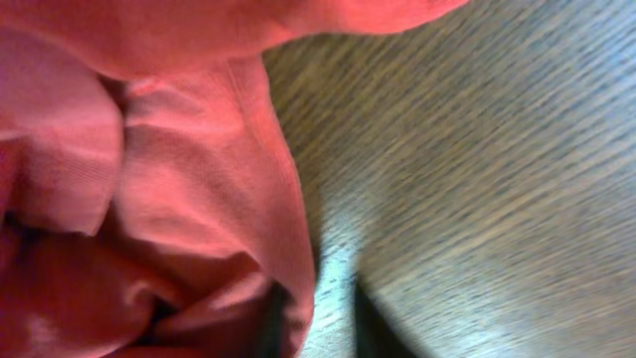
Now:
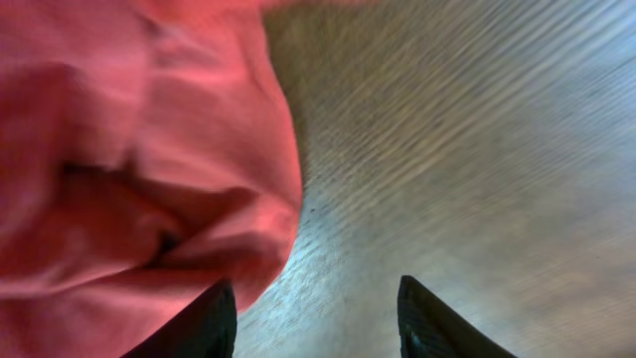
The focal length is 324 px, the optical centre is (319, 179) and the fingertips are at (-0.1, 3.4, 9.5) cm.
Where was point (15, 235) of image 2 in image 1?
out of view
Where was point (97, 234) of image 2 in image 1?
[75, 310]
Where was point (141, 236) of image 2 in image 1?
[131, 308]
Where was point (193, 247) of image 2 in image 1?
[191, 318]
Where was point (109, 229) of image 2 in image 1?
[90, 304]
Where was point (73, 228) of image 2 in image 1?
[44, 307]
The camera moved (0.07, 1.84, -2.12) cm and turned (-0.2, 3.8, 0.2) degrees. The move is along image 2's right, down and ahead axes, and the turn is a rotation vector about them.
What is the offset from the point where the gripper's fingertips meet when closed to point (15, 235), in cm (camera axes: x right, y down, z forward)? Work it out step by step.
In image 1: out of view, so can't triangulate
Depth ≈ 9.6 cm
Right of the camera = (x - centre x) * depth / focal length = (15 - 319) * 9.6 / 324 = -9.0 cm
Down from the camera = (y - centre y) * depth / focal length = (235 - 179) * 9.6 / 324 = 1.7 cm
Offset = (right, down, depth) - fingertips = (-9.0, 1.7, 9.6) - (-0.1, 3.4, 9.5) = (-8.9, -1.7, 0.1) cm
Between the fingers? no
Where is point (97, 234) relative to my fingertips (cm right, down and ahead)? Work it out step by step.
In image 1: (75, 310)
Lens distortion: small
Without the rotation = (75, 310) rotated by (0.2, -3.8, -0.2) degrees = (40, 317)
Parallax in y = 317 - 234 = 83 px
Pixels from centre = 317 - 179 = 138 px
Depth = (focal length * move down - pixels from centre * move ahead) / parallax = (324 * 1.84 - 138 * (-2.12)) / 83 = (596.16 - (-292.56)) / 83 = 888.72 / 83 = 10.7 cm
Right of the camera = (x - centre x) * depth / focal length = (97 - 319) * 10.7 / 324 = -7.3 cm
Down from the camera = (y - centre y) * depth / focal length = (234 - 179) * 10.7 / 324 = 1.8 cm
Offset = (right, down, depth) - fingertips = (-7.3, 1.8, 10.7) - (-0.1, 3.4, 9.5) = (-7.2, -1.6, 1.2) cm
Between the fingers? no
